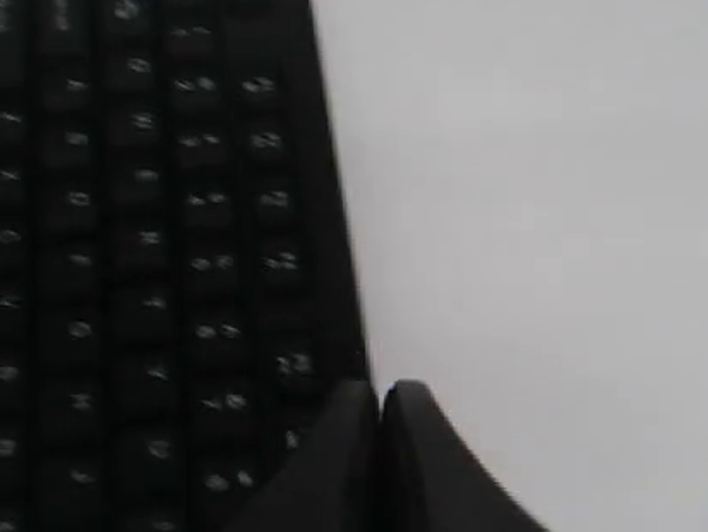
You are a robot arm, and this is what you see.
The lateral shift required before the jaws line up with the keyboard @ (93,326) is seven centimetres to the left.
